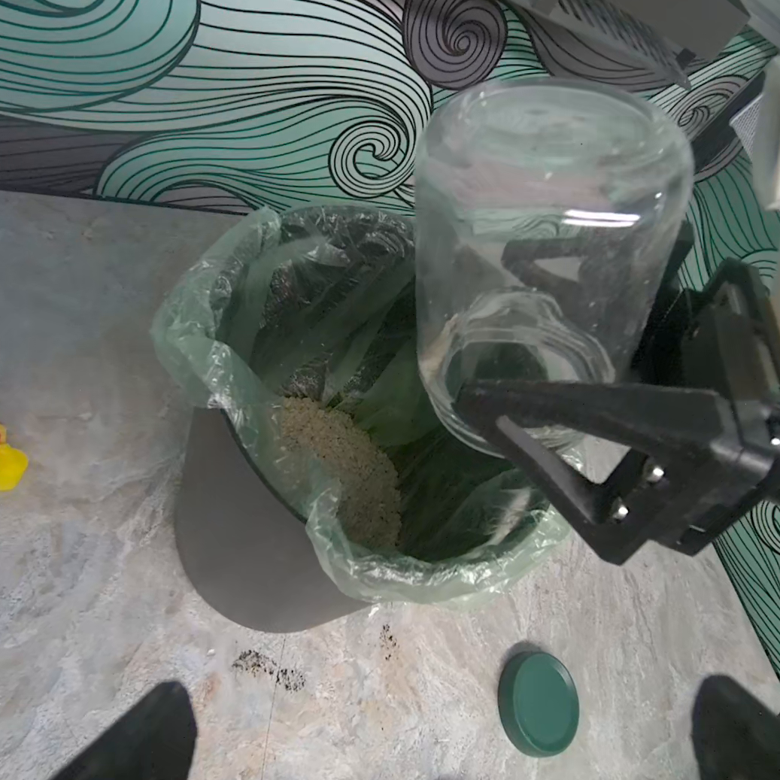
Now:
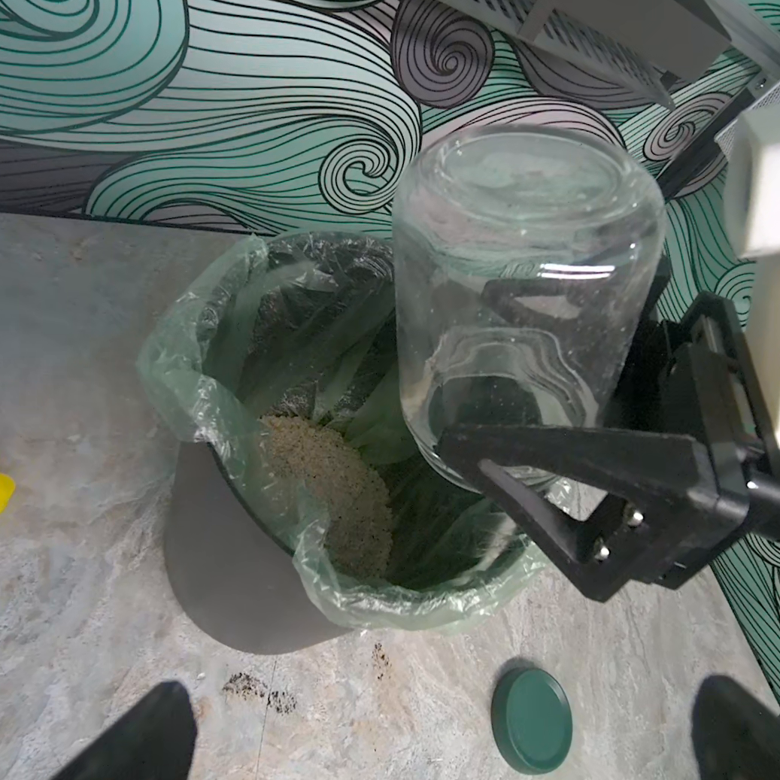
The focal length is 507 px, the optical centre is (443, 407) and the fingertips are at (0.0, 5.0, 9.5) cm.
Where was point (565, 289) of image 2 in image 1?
[587, 243]
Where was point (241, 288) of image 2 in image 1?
[254, 259]
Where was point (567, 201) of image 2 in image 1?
[594, 147]
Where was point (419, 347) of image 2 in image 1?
[438, 302]
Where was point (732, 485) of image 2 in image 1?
[756, 440]
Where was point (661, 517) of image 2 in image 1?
[682, 471]
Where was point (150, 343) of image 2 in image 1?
[164, 310]
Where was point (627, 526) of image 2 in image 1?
[647, 482]
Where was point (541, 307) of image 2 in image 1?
[560, 270]
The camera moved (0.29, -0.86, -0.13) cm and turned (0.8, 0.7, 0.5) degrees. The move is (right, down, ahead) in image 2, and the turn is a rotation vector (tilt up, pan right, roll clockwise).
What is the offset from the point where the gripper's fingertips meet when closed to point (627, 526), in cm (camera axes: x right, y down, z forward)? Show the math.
Same point in image 1: (647, 482)
Lens distortion: small, but non-square pixels can throw off triangulation
Estimated depth ≈ 16.5 cm
Right of the camera ≈ 6.0 cm
Down from the camera ≈ 3.6 cm
Offset = (right, down, depth) - fingertips = (6.0, 3.6, 16.5) - (0.0, 5.0, 9.5) = (6.0, -1.4, 7.0) cm
Between the fingers? no
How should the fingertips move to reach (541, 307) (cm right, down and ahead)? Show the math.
Same point in image 1: (560, 270)
Lens distortion: small
Without the rotation = (560, 270) rotated by (-0.8, -0.7, -0.5) degrees = (552, 277)
Parallax in y = 277 - 307 = -30 px
Pixels from centre = 277 - 407 = -130 px
Depth = (focal length · move down - pixels from centre · move ahead) / parallax = (507 · (-0.86) - (-130) · (-0.13)) / (-30) = (-436.02 - 16.9) / (-30) = -452.92 / (-30) = 15.1 cm
Right of the camera ≈ 3.0 cm
Down from the camera ≈ -2.8 cm
Offset = (right, down, depth) - fingertips = (3.0, -2.8, 15.1) - (0.0, 5.0, 9.5) = (3.0, -7.8, 5.6) cm
Between the fingers? no
